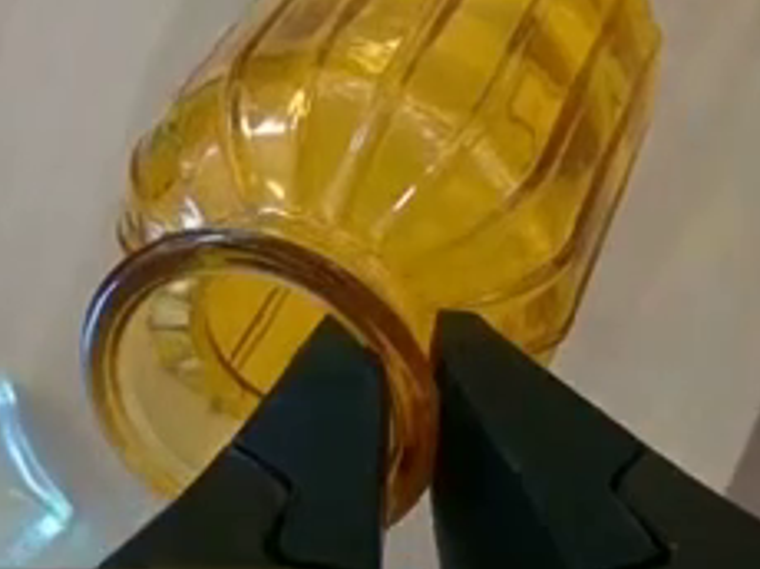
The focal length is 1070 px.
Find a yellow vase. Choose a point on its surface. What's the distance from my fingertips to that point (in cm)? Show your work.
Where the fingertips would meet: pixel (416, 364), depth ≈ 11.0 cm
Yellow vase: pixel (388, 150), depth ≈ 11.6 cm
Ahead = object depth - fingertip depth = 11.6 - 11.0 = 0.6 cm
Right of the fingertips ≈ -0.2 cm
Down from the fingertips ≈ -2.2 cm
Straight-line distance = √(ahead² + right² + down²) = √(0.6² + (-0.2)² + (-2.2)²) = 2.3 cm
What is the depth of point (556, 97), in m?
0.135
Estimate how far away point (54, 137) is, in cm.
24.1
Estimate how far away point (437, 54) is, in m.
0.127
